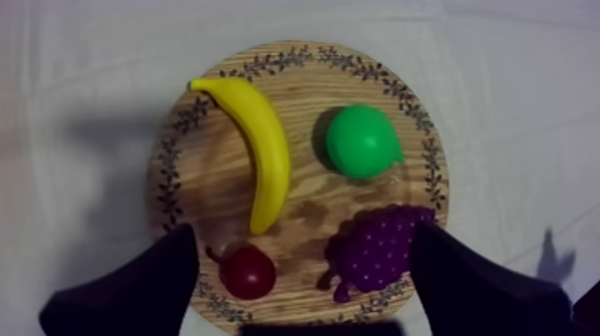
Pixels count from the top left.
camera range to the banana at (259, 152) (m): 0.31
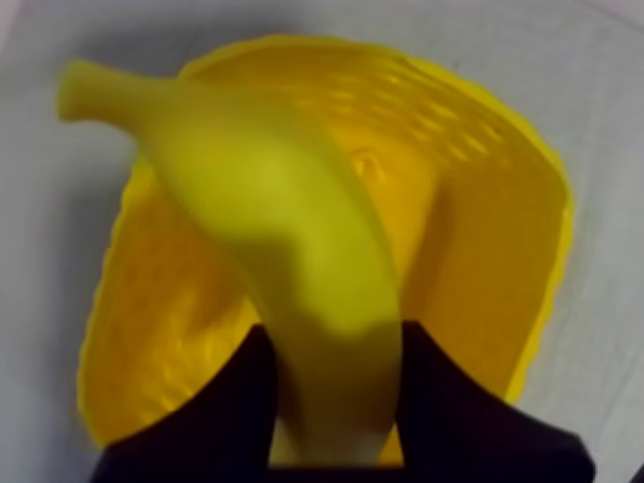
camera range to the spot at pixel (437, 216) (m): 0.29
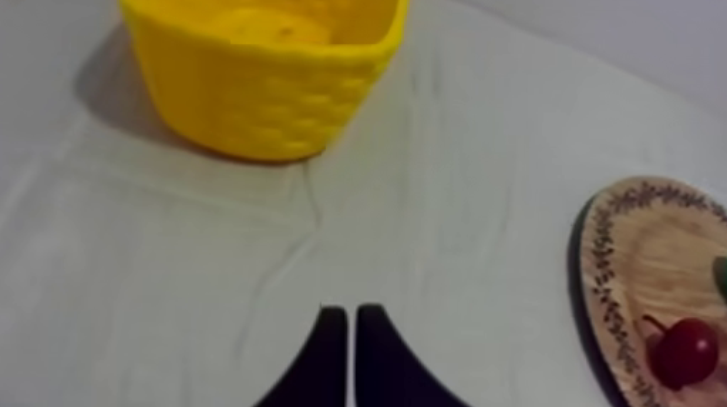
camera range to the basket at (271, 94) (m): 0.34
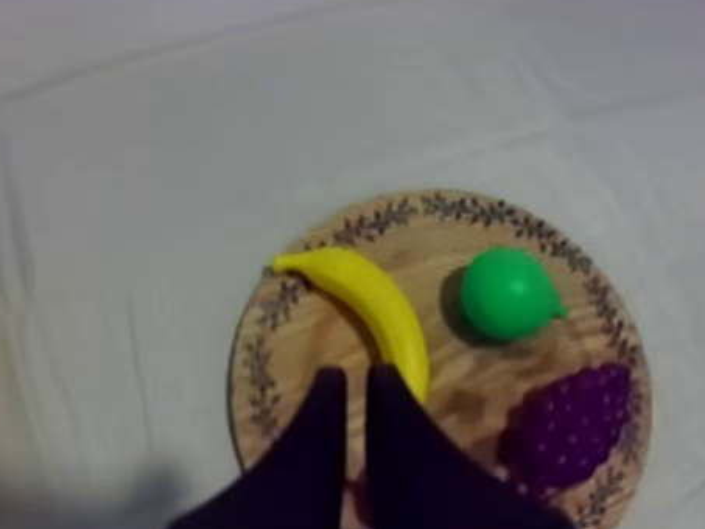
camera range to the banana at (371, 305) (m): 0.42
